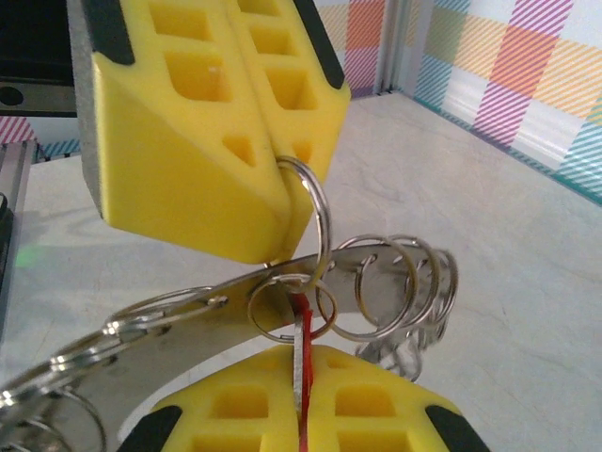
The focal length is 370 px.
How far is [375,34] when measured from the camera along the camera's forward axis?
0.80 metres

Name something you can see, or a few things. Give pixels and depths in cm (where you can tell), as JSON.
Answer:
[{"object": "small ring", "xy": [282, 306]}, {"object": "red key", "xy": [306, 381], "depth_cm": 7.1}]

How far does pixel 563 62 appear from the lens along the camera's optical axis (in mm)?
524

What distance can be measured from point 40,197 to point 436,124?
0.65 meters

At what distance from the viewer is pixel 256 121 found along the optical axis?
2.50 inches

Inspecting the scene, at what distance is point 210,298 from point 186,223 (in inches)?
0.64

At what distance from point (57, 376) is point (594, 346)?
16.49 inches

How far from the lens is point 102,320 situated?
0.35 metres

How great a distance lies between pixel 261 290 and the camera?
0.07 m

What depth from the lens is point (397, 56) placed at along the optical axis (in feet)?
2.70

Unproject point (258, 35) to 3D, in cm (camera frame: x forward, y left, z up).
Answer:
(7.6, 0.8, 4.0)

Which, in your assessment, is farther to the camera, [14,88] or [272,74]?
[14,88]

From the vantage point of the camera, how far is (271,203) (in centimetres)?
5.9

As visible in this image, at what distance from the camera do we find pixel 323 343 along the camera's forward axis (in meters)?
0.34

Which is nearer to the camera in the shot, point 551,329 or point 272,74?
point 272,74

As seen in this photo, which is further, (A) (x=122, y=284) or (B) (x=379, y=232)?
(B) (x=379, y=232)

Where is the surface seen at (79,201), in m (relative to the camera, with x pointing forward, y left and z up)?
(0.499, 0.295, 0.034)

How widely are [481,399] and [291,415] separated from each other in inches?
11.90
